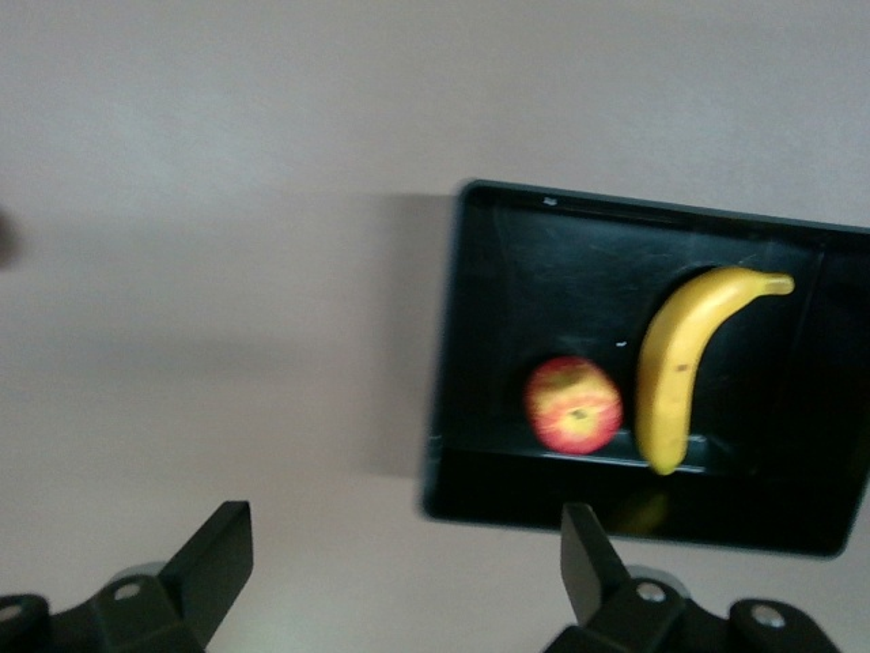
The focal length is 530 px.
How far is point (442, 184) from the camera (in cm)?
42.2
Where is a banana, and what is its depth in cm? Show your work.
Position in the image: (684, 325)
Endpoints: (636, 438), (745, 269)
Apparent size = √((745 - 636)² + (438 - 269)²) = 201 px
Actual size ≈ 16.2 cm
Distance from the camera = focal length × actual size / apparent size = 530 × 16.2 / 201 = 42.7 cm
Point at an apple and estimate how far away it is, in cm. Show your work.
Position in the image: (572, 400)
Endpoints: (525, 405), (621, 405)
Apparent size = 621 - 525 = 96 px
Actual size ≈ 7.2 cm
Distance from the camera = focal length × actual size / apparent size = 530 × 7.2 / 96 = 39.8 cm
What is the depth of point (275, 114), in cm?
40.9
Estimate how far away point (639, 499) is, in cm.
42.6
